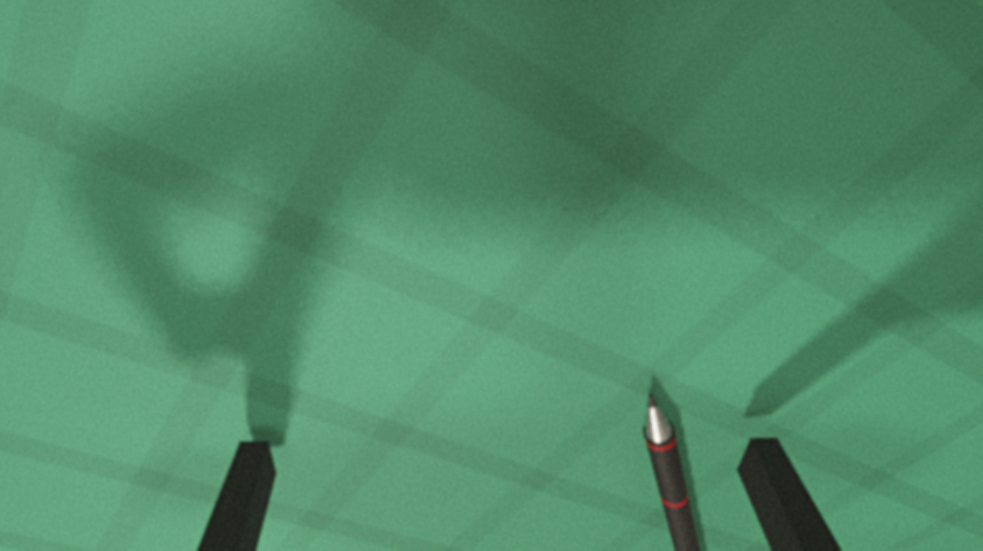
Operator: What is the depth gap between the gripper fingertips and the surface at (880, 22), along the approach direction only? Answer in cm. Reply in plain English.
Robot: Estimated 0.7 centimeters.
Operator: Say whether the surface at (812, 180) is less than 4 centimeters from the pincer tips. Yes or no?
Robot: No
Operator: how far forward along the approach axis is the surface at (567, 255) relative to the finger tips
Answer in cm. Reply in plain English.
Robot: 0.6 centimeters ahead.
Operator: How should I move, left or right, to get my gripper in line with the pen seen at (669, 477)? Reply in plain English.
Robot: The answer is right.
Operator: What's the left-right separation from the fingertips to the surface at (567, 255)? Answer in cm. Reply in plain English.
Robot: Approximately 0.9 centimeters to the right.
